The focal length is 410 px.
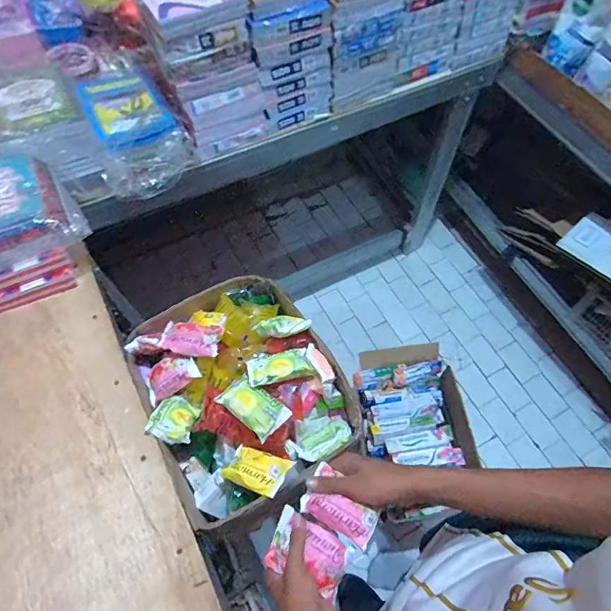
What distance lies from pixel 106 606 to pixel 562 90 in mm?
1355

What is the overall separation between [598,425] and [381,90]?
130.4cm

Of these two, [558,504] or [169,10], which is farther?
[169,10]

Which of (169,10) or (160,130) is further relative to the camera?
(160,130)

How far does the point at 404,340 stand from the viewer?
1.541 metres

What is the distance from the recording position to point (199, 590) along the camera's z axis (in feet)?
1.677

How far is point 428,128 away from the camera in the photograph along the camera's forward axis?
1.417 metres

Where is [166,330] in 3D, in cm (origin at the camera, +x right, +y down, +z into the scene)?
(-23.6, 4.4, 70.9)

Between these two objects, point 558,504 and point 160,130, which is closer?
point 558,504

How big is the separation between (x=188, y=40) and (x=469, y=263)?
1315mm

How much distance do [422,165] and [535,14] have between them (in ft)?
1.886

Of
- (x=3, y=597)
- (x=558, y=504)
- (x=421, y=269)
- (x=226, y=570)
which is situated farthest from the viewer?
(x=421, y=269)

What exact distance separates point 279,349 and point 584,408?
1.271 meters

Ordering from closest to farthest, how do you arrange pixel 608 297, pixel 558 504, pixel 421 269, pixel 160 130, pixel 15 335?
pixel 558 504 → pixel 15 335 → pixel 160 130 → pixel 608 297 → pixel 421 269

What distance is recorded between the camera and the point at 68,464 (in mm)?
597

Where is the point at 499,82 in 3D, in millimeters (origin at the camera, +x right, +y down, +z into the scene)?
(522, -595, 1117)

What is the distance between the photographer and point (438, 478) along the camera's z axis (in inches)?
18.06

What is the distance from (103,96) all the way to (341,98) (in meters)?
0.509

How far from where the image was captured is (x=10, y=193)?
70.5cm

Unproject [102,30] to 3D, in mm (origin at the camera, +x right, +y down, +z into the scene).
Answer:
(-433, -587, 931)

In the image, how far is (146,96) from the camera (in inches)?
34.52

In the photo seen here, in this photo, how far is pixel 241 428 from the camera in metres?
0.635

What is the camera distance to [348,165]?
173.4cm
